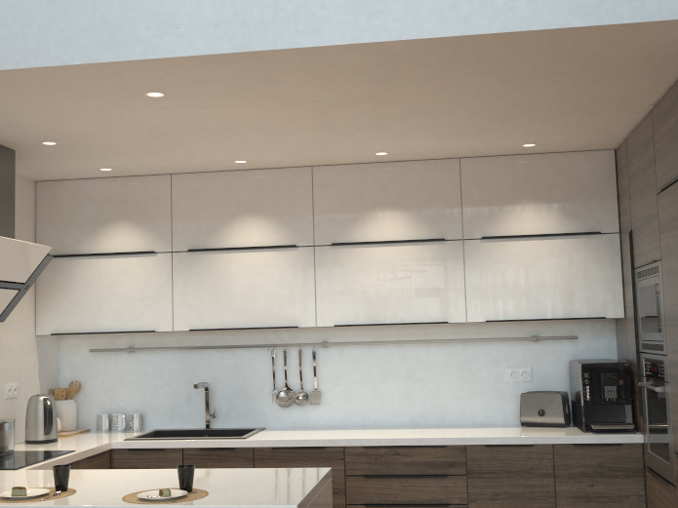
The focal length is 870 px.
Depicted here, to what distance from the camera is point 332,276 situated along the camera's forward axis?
5014 mm

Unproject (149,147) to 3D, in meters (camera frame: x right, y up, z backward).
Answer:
(-0.98, 0.55, -4.48)

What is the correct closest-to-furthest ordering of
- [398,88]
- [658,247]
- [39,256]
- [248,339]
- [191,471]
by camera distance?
[191,471] < [398,88] < [658,247] < [39,256] < [248,339]

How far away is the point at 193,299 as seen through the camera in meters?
5.11

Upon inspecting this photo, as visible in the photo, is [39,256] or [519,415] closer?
[39,256]

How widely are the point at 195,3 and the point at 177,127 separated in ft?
3.53

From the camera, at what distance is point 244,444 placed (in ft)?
15.5

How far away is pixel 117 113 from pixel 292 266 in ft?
5.25

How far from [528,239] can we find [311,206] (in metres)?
1.26

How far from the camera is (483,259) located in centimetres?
491

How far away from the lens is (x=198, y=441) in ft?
15.6

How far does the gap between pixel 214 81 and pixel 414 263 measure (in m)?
1.98

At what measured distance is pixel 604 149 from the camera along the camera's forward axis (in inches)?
192

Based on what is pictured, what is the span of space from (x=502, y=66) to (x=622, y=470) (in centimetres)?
232

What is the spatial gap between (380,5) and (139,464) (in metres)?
3.00

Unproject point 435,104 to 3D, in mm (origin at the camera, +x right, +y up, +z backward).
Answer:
(424, 655, -3802)

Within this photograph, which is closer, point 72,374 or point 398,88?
point 398,88

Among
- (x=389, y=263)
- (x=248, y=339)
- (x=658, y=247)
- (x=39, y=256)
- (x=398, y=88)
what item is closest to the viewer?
(x=398, y=88)

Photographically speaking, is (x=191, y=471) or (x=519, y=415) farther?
(x=519, y=415)

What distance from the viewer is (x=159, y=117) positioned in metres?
3.87

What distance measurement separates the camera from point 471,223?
4932mm

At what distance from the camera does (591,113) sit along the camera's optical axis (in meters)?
4.04

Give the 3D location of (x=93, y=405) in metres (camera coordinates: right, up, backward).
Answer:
(-1.56, -0.96, -5.47)
